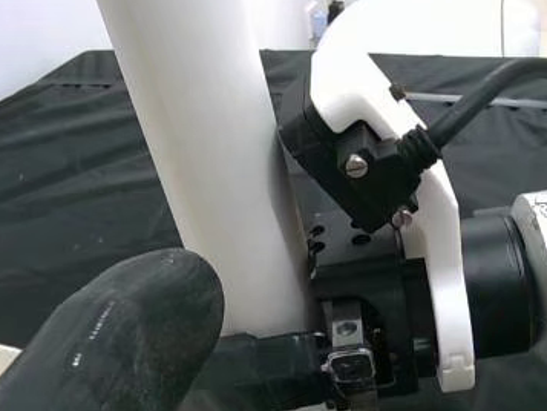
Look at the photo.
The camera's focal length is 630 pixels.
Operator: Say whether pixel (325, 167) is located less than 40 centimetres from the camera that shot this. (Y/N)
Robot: Y
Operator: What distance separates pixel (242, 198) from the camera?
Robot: 18.3 centimetres
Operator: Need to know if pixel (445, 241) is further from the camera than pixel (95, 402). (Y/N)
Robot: Y
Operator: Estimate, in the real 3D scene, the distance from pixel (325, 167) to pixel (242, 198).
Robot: 2.7 centimetres
